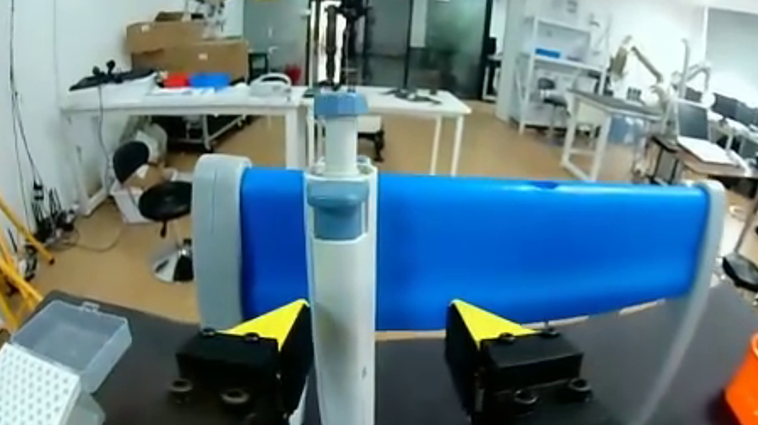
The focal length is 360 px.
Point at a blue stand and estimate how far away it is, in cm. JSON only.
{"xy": [529, 245], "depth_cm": 14.7}
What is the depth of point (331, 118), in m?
0.116
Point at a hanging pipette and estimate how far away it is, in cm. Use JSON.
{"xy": [340, 307], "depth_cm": 11.2}
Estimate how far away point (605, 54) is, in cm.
397.2
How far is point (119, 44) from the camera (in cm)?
228.5
